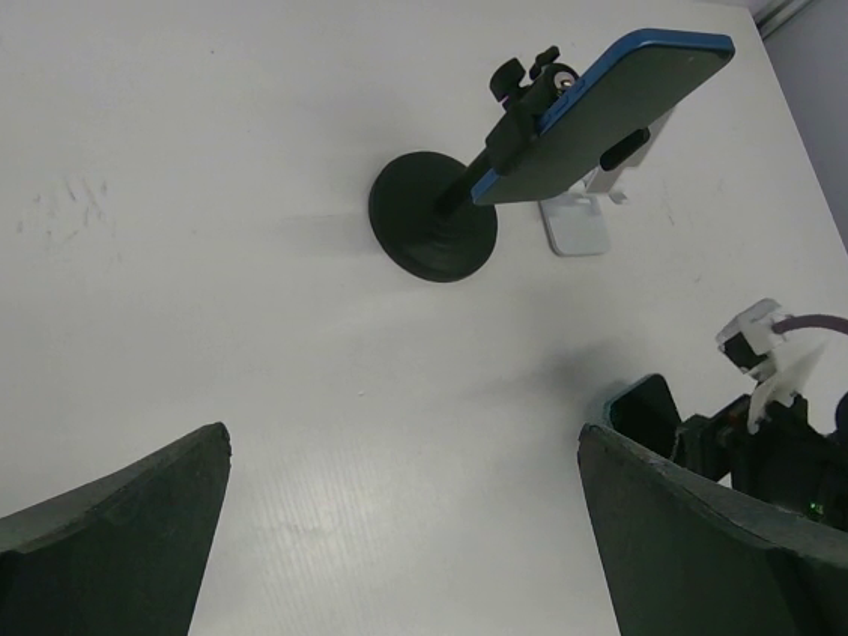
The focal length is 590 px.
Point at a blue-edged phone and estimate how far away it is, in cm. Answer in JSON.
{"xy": [651, 68], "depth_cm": 26.0}
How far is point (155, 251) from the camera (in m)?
0.397
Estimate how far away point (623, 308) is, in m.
0.551
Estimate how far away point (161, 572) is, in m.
0.110
